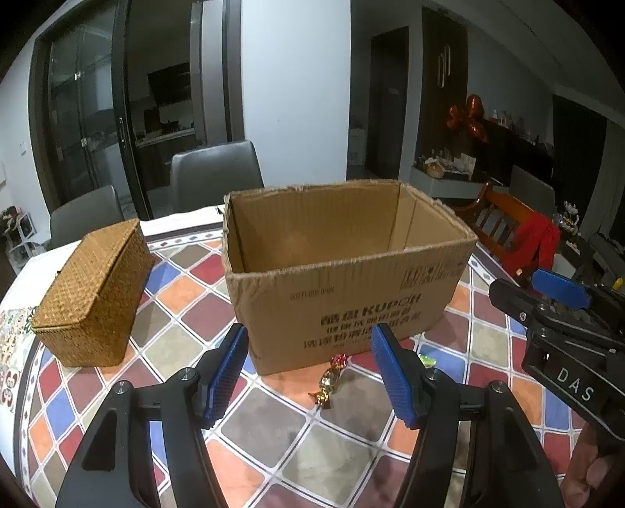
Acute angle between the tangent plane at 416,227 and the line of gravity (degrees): 0
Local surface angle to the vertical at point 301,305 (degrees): 1
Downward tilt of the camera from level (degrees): 37
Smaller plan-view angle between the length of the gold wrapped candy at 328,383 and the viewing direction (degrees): 24
